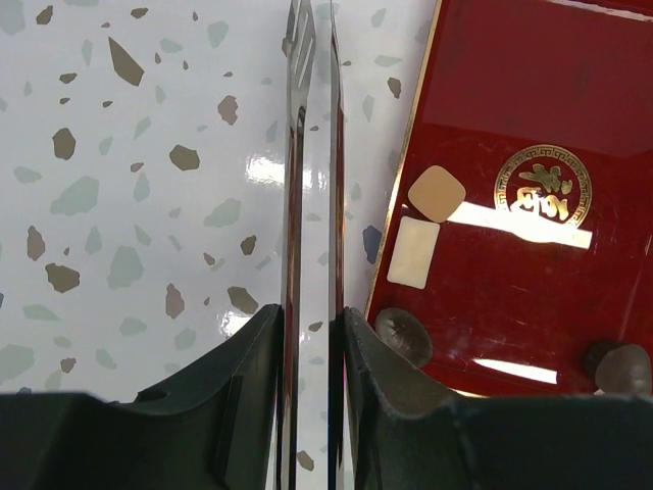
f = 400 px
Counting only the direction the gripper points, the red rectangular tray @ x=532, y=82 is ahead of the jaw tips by 13.9 cm.
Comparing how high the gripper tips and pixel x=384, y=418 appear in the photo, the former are higher.
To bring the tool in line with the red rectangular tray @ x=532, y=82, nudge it right.
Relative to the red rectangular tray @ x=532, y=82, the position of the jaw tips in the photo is lower.
